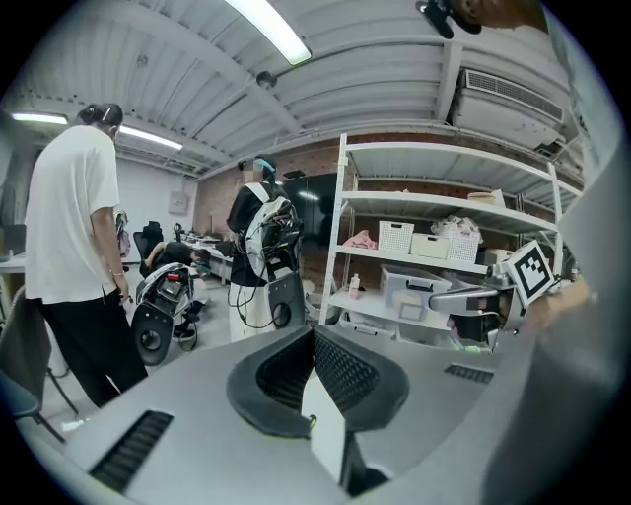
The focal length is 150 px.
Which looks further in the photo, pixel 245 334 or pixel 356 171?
pixel 356 171

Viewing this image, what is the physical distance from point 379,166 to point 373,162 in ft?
0.32

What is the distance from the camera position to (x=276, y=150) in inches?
84.28

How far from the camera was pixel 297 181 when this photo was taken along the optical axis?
1.47m

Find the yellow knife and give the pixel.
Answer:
(313, 421)

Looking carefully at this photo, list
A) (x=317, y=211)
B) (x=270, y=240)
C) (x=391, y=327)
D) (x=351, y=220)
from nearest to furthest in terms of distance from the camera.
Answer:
1. (x=270, y=240)
2. (x=391, y=327)
3. (x=317, y=211)
4. (x=351, y=220)

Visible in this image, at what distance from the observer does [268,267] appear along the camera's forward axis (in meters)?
0.83

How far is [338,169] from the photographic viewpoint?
1090mm

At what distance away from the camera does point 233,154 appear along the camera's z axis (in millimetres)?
2851

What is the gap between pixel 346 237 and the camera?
66.58 inches

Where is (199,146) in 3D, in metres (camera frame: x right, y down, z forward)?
(-2.372, -2.254, 2.246)

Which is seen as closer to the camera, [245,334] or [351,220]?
[245,334]

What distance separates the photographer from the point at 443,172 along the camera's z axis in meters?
1.03

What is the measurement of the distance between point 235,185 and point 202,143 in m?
1.26

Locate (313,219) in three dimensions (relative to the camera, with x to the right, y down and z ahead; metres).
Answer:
(-0.001, -0.334, 1.411)

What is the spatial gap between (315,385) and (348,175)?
1.95 meters

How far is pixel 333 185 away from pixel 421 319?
1.28 m

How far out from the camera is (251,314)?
0.84m
